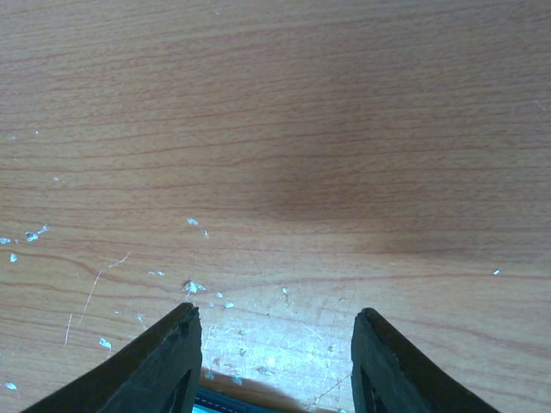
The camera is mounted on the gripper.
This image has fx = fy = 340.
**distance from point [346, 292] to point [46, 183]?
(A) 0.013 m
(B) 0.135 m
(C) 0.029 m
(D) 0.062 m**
B

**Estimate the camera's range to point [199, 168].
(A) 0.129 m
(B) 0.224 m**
A

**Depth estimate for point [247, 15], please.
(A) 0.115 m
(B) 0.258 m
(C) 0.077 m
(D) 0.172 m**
A

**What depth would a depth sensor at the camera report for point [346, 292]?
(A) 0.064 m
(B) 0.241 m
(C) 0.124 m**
C

